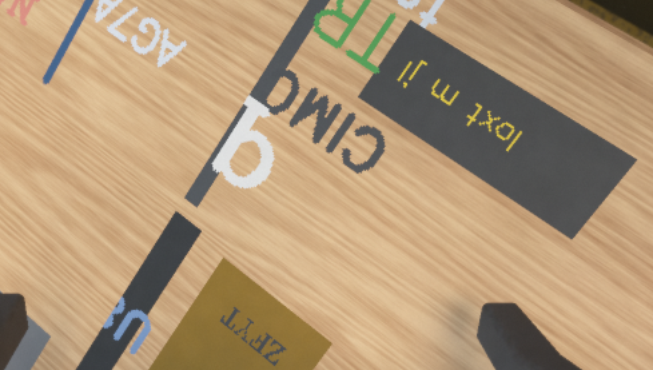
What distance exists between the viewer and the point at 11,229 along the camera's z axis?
8.55 inches

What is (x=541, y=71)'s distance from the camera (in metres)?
0.179

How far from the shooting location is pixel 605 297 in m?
0.175

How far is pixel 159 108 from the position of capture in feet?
0.670

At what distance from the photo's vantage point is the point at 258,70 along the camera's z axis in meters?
0.197

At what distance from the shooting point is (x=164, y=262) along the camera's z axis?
20.4 cm

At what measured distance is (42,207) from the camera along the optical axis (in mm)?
214

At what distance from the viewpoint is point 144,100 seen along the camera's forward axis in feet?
0.674

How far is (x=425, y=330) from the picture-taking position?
18.5cm
